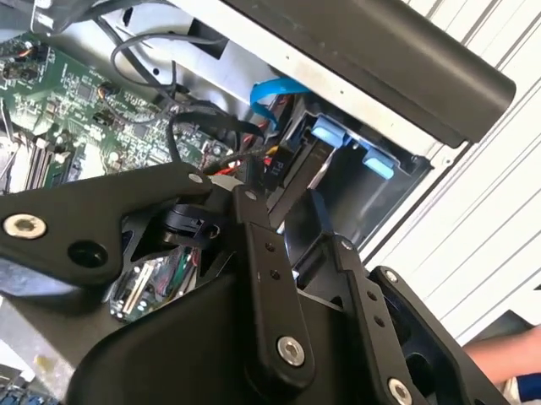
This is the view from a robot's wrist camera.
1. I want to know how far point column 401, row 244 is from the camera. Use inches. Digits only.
14.4
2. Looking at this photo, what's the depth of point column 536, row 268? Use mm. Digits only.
363
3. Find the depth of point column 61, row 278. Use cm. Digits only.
6.0
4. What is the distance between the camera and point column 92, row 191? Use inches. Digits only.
3.2
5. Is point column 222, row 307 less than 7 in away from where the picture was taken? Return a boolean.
True
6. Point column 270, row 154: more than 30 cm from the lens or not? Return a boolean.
False
